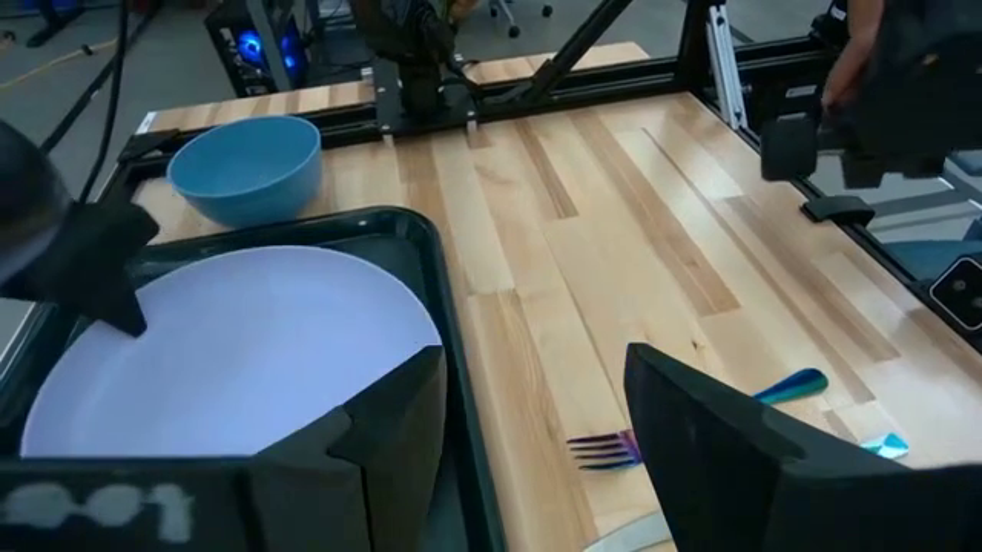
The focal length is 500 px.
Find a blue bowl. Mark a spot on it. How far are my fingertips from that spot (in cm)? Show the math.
Where the fingertips would meet: pixel (540, 367), depth ≈ 11.0 cm
Blue bowl: pixel (243, 170), depth ≈ 55.4 cm
Forward = object depth − fingertip depth = 55.4 − 11.0 = 44.4 cm
Right of the fingertips ≈ -29.1 cm
Down from the fingertips ≈ -14.2 cm
Straight-line distance = √(forward² + right² + down²) = √(44.4² + (-29.1)² + (-14.2)²) = 55.0 cm
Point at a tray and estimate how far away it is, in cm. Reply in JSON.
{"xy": [384, 235], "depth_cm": 50.0}
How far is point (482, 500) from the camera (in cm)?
29.9
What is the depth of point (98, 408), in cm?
33.3
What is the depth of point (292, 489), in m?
0.04
